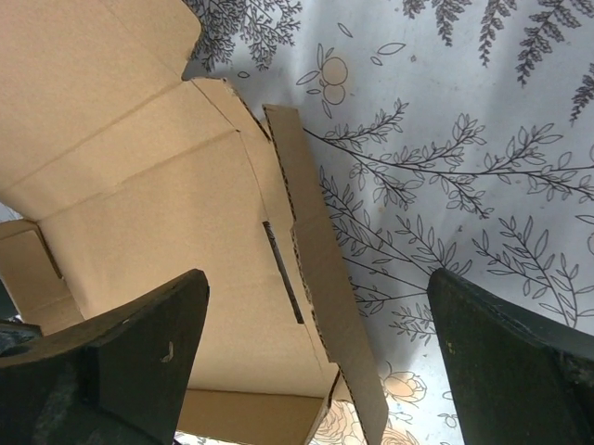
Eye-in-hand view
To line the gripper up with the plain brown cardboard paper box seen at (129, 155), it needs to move 9 cm left.
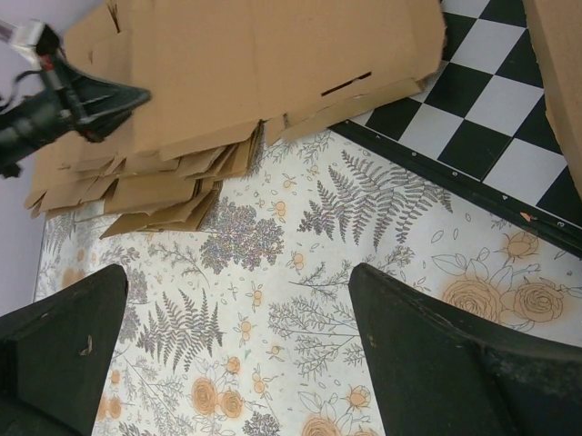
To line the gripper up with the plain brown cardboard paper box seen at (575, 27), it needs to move 19 cm right.
